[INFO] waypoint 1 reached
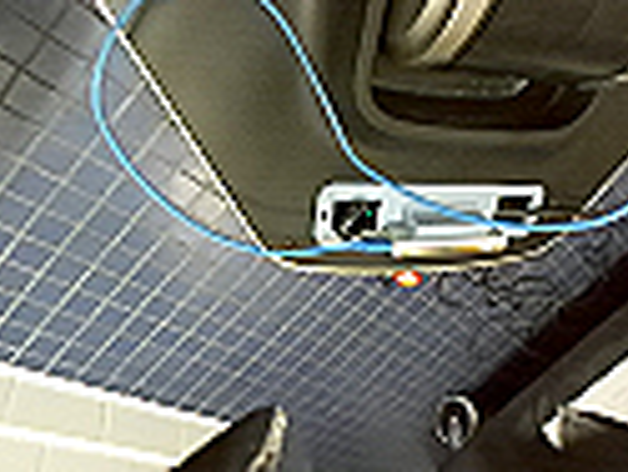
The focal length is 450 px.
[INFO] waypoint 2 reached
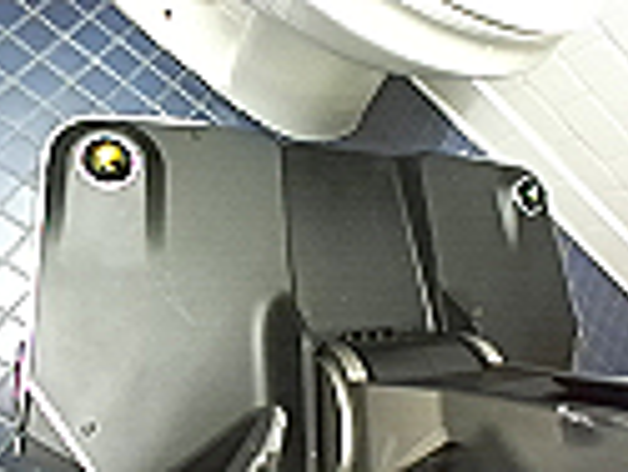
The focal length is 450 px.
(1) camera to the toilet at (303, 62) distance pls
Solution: approx. 67.2 cm
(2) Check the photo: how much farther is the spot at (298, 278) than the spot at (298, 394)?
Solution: approx. 10.7 cm
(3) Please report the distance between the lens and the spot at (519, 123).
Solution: approx. 102.0 cm
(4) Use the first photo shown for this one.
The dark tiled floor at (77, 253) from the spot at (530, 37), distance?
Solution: approx. 64.3 cm
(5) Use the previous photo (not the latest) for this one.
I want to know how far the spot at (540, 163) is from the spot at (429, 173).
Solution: approx. 11.4 cm
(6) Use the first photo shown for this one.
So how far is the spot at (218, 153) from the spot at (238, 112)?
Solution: approx. 3.1 cm
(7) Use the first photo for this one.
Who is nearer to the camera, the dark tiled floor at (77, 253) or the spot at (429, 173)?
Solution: the spot at (429, 173)
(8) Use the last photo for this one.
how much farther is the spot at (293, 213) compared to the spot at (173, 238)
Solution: approx. 9.8 cm
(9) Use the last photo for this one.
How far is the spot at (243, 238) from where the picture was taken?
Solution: approx. 46.9 cm
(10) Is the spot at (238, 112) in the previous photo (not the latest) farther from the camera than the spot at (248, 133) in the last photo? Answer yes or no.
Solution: no
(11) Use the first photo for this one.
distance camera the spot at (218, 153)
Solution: approx. 31.6 cm
